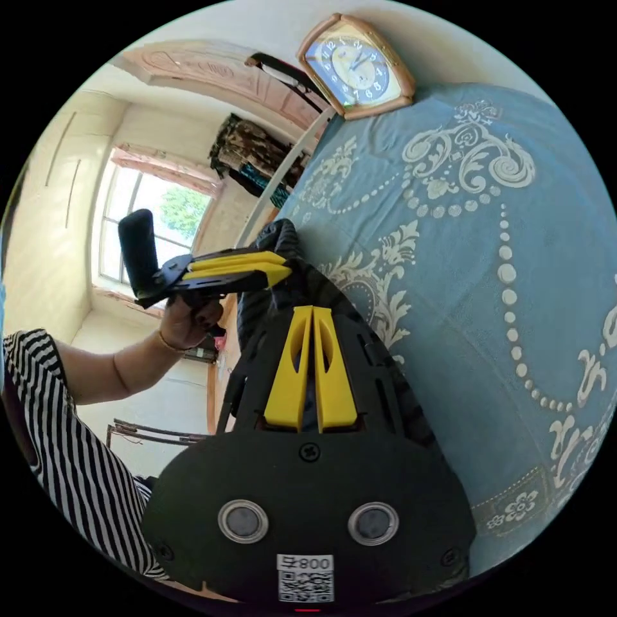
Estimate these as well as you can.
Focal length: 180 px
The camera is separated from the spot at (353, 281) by 23 centimeters.
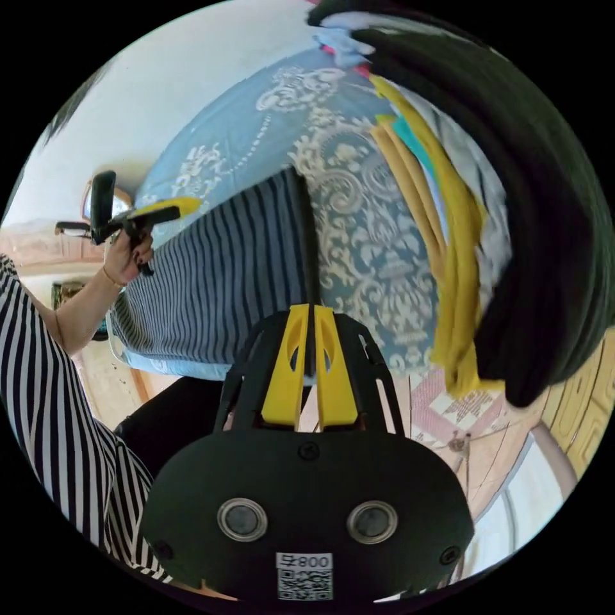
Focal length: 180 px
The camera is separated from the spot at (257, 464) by 4 centimeters.
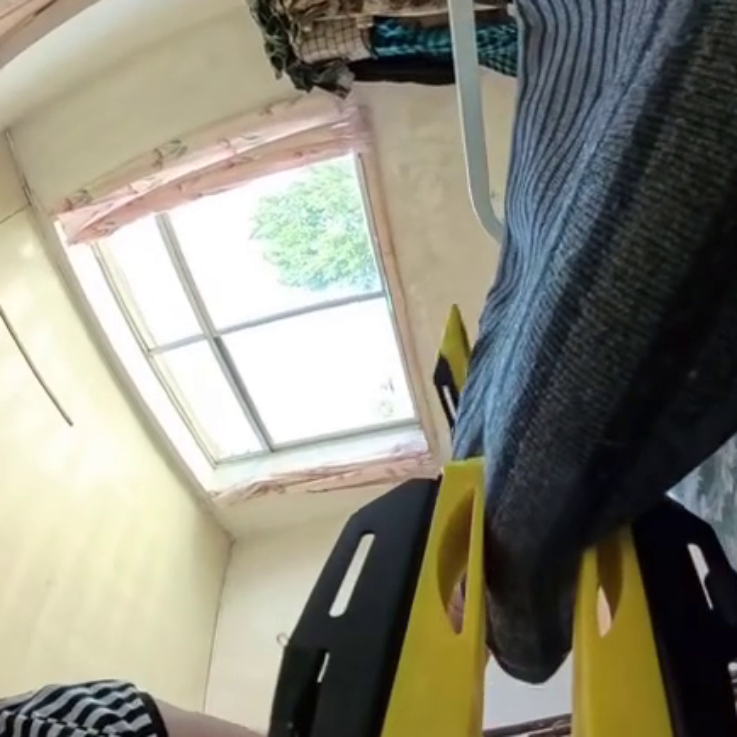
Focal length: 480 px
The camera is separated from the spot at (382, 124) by 229 centimeters.
